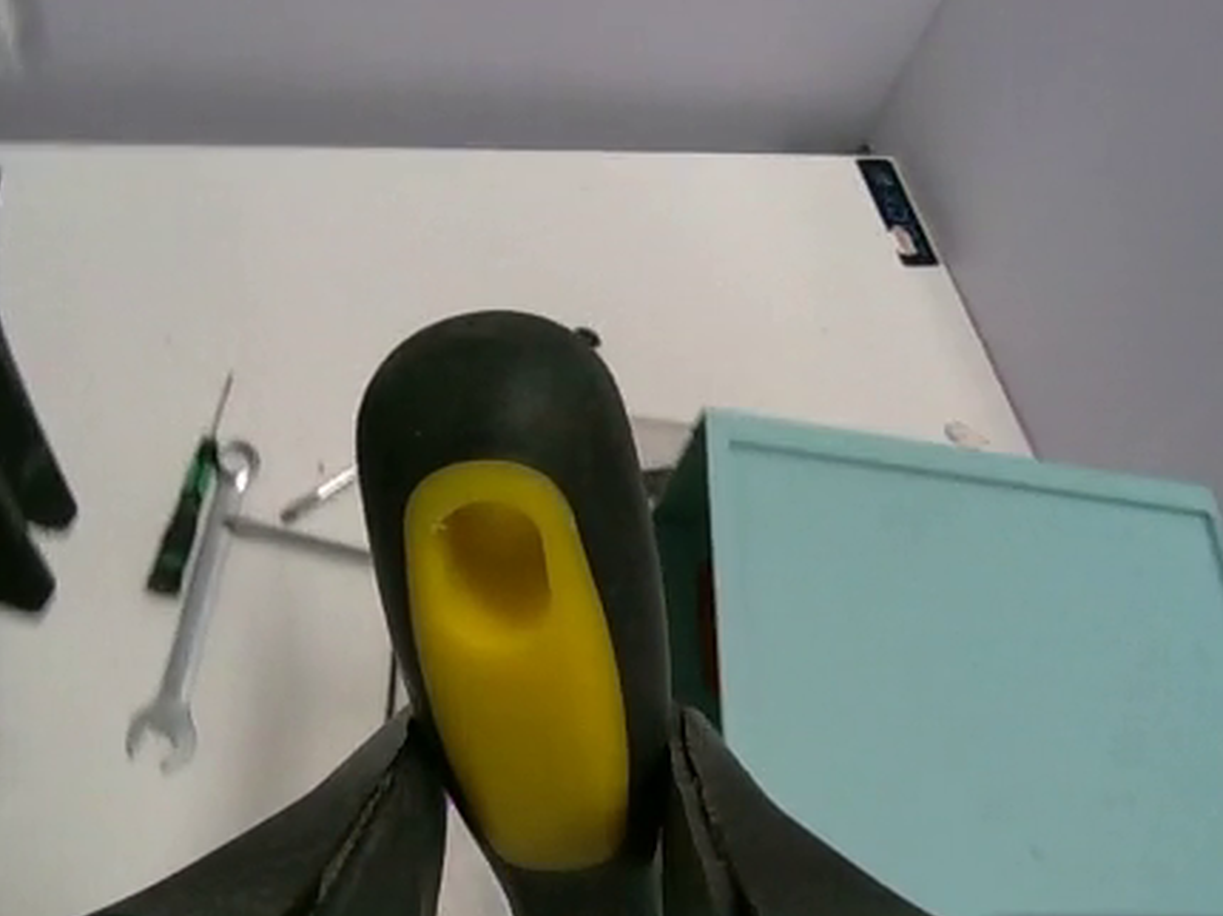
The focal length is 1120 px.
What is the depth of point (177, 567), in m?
0.59
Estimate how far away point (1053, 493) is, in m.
0.45
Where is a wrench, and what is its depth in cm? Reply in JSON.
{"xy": [163, 718], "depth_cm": 55.1}
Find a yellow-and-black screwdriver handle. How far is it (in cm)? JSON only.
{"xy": [504, 502], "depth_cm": 10.7}
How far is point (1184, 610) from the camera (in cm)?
44.2
